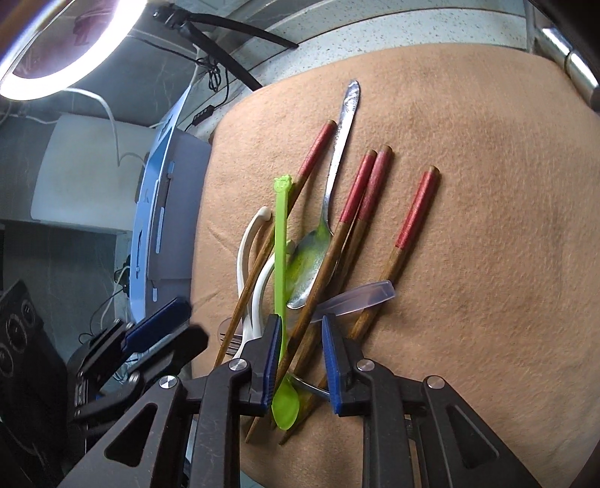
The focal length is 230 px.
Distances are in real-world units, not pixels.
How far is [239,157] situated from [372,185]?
138 millimetres

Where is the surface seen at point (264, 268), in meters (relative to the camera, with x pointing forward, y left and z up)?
(0.146, 0.023, -0.004)

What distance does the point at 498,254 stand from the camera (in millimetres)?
79

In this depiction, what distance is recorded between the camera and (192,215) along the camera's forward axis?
0.808 feet

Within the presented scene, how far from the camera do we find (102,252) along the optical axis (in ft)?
1.931

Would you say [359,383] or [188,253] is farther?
[188,253]

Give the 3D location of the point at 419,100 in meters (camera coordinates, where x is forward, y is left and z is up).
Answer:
(0.102, -0.071, 0.098)

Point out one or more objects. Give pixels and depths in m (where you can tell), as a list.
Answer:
- green plastic spoon [280,240]: 0.139 m
- clear plastic spoon [360,295]
- metal spoon [309,264]: 0.137 m

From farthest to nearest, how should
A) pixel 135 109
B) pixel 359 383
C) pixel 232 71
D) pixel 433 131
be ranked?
pixel 135 109 > pixel 232 71 > pixel 433 131 > pixel 359 383

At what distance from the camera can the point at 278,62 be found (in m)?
0.247

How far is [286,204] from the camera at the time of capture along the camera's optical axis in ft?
0.456

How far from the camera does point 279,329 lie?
108 mm

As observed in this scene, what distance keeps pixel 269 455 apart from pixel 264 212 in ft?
0.697

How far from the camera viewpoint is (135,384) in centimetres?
7.8

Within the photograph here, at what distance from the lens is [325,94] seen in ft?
0.472

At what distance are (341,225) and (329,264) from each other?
2.2cm

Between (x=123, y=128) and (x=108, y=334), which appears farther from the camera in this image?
(x=123, y=128)

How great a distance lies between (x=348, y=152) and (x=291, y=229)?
6.4 centimetres
